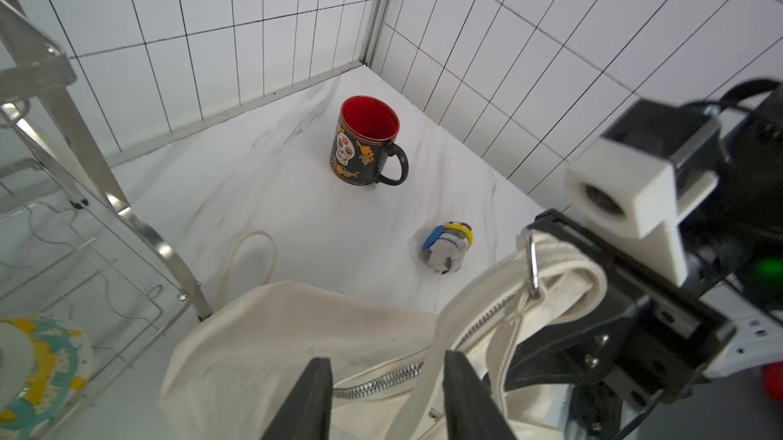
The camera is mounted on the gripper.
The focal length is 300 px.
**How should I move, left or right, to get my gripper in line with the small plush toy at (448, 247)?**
right

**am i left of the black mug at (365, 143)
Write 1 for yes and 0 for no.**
0

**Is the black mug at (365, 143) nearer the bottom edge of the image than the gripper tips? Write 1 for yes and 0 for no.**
0

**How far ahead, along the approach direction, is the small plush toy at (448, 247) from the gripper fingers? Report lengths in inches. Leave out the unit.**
13.0

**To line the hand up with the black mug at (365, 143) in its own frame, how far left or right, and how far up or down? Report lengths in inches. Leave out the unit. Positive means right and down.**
(-0.6, 2.2)

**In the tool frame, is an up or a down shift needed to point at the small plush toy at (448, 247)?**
down

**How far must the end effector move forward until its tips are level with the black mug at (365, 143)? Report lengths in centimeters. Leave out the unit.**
38.7

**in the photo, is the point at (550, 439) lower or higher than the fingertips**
lower

